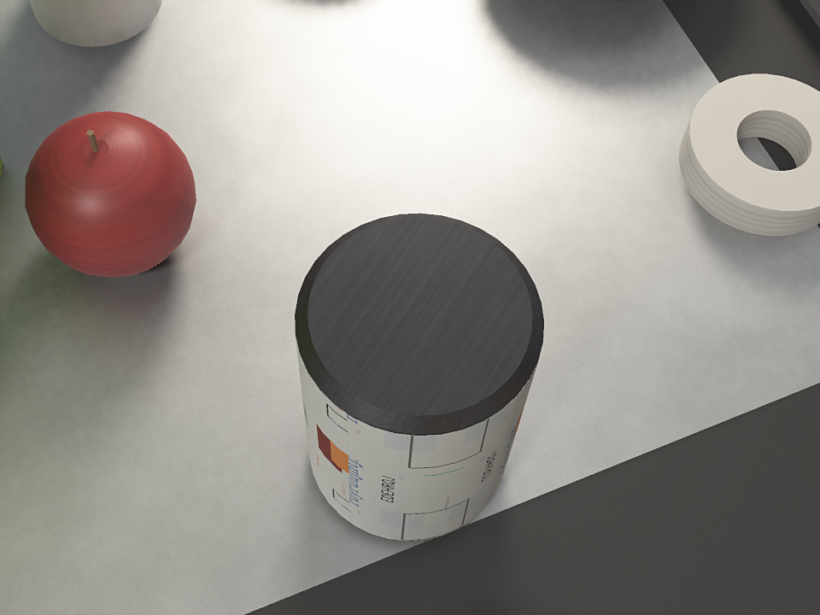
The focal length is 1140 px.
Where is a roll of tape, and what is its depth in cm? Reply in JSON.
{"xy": [738, 178], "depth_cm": 47.2}
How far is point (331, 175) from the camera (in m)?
0.488
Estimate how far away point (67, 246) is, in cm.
42.3
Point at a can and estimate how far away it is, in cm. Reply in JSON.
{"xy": [414, 371], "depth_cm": 32.4}
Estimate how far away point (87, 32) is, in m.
0.509
